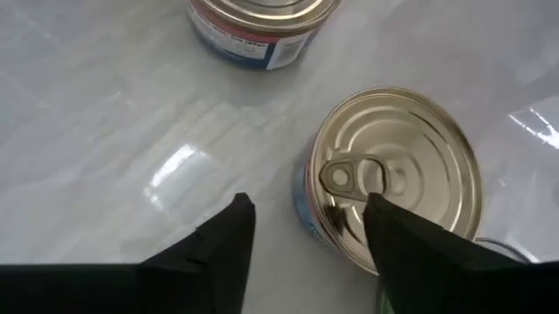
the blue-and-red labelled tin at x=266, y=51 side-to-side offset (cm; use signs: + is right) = -1.8
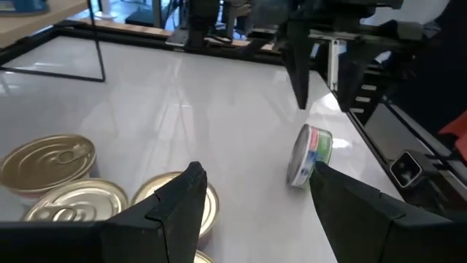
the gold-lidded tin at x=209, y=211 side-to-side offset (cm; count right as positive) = -3.6
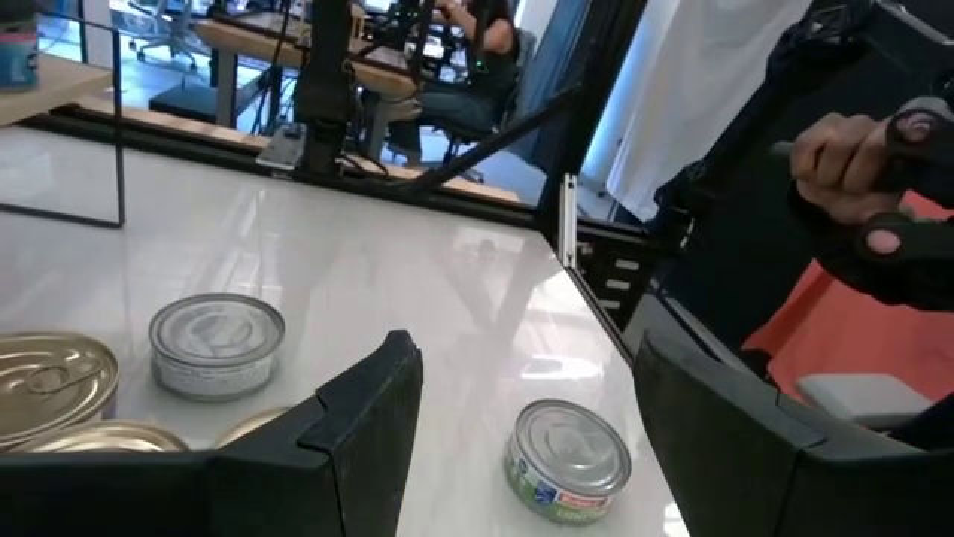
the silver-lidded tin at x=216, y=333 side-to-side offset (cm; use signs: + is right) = -19.7
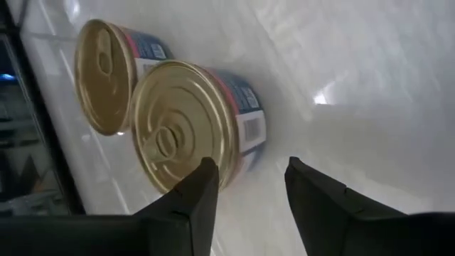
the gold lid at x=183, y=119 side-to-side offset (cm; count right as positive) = -3.7
